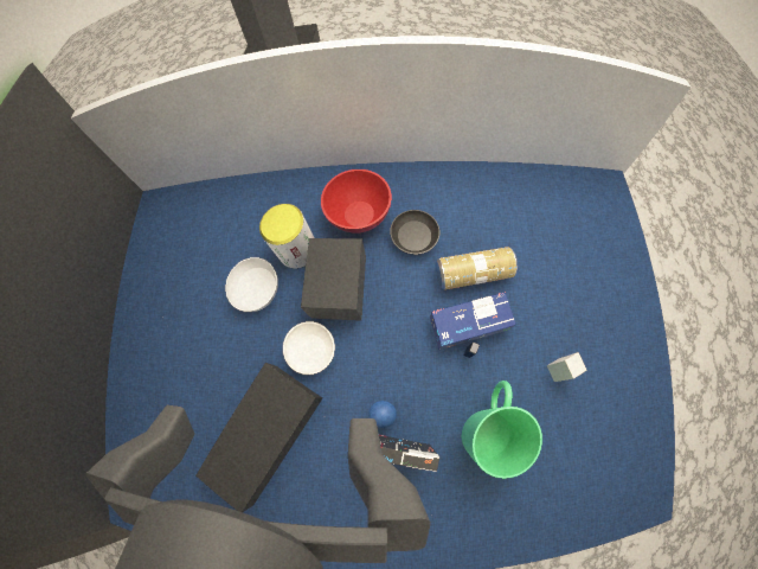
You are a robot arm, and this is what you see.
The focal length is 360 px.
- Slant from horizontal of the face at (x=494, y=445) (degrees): 0
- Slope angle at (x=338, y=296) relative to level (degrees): 0
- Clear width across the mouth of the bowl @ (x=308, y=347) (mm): 82
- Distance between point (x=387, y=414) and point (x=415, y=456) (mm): 116
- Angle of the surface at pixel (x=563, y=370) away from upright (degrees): 1
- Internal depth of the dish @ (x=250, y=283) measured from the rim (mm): 24
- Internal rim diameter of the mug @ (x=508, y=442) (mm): 91
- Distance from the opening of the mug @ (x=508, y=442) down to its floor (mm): 118
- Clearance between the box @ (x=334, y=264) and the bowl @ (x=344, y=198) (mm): 23
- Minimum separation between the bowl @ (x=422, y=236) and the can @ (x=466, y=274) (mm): 23
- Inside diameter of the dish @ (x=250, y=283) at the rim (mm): 96
